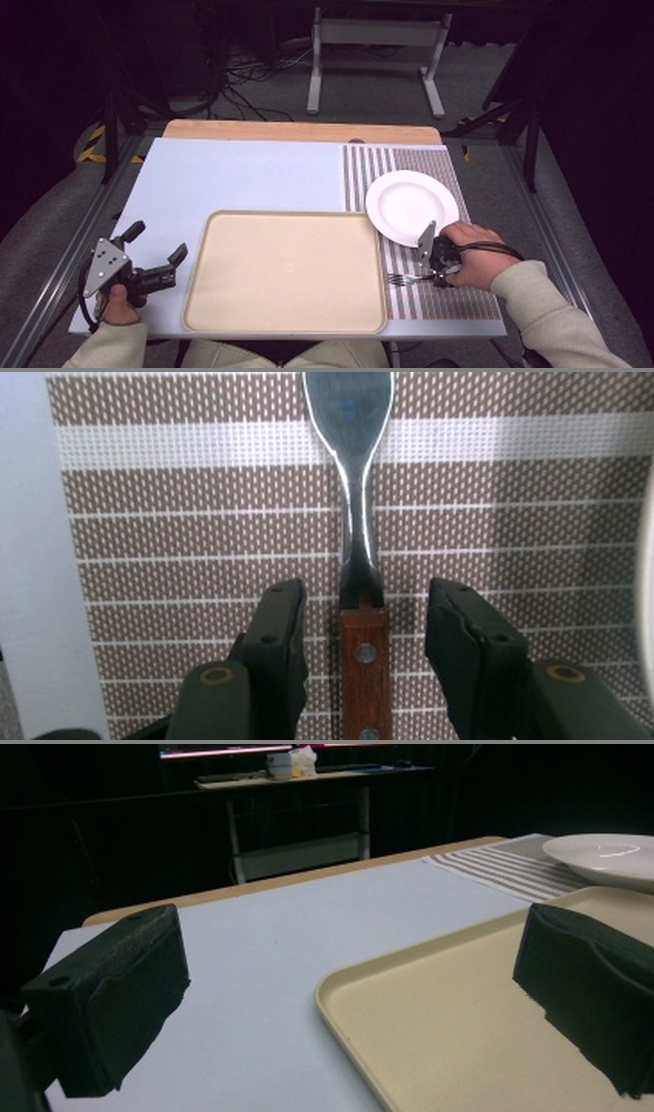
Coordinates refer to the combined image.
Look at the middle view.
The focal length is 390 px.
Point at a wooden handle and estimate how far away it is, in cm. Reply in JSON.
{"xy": [365, 674], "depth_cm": 10.9}
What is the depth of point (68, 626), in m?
0.115
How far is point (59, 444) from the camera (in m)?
0.102
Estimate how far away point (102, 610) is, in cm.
11.4
